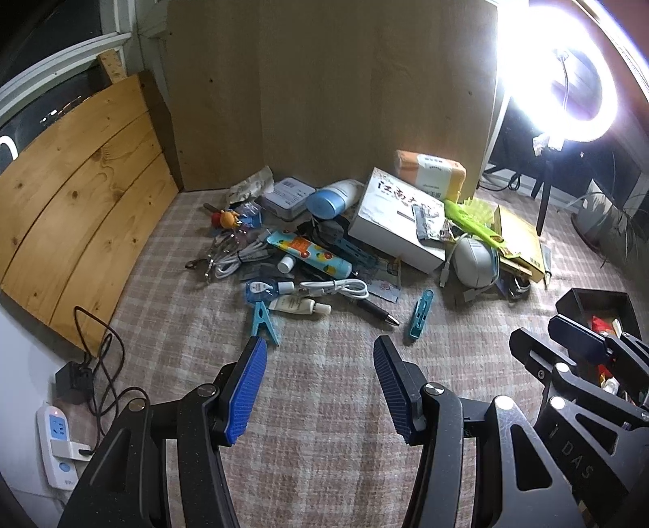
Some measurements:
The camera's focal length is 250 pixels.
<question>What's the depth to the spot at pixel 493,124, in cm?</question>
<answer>34.6 cm</answer>
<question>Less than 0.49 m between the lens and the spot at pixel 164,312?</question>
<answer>yes</answer>
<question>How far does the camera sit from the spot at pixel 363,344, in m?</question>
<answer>0.253 m</answer>
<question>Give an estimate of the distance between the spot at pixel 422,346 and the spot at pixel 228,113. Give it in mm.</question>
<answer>434 mm</answer>
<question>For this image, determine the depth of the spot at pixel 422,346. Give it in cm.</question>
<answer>24.9 cm</answer>
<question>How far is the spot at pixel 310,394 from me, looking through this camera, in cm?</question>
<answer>22.3 cm</answer>
